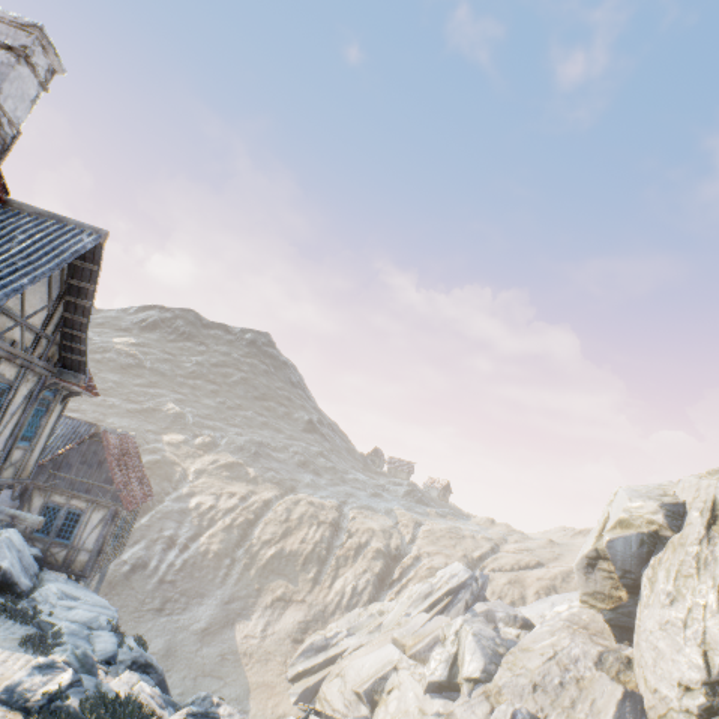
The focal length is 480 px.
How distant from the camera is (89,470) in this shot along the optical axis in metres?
22.1

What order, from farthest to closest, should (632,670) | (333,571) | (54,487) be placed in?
(333,571) → (632,670) → (54,487)

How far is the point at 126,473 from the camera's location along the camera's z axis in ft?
79.9

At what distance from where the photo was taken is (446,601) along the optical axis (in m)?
39.5

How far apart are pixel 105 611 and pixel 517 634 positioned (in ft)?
90.1

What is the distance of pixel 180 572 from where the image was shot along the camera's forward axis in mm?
45733

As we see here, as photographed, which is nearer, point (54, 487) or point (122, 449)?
point (54, 487)

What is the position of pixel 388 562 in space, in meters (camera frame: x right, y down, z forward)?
(3.28, 22.62, 55.40)

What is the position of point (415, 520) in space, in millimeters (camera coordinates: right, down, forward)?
(8134, 23064, 70916)

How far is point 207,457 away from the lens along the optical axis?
7184 cm

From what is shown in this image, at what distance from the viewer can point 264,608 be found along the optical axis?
45.1 m

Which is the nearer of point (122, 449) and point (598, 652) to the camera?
point (122, 449)

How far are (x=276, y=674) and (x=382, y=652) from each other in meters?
8.22

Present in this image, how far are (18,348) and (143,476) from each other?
19809 millimetres

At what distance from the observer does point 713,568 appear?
2325 cm

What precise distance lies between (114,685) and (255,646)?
3151 cm

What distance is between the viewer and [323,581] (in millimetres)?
50175

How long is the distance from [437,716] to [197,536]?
30.7 metres

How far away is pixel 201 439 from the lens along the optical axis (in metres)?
76.7

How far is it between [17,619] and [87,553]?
20.5ft

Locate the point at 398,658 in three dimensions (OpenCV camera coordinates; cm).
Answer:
(283, 2117, 3550)

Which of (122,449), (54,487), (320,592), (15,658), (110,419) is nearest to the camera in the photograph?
(15,658)

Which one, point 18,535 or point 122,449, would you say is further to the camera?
point 122,449
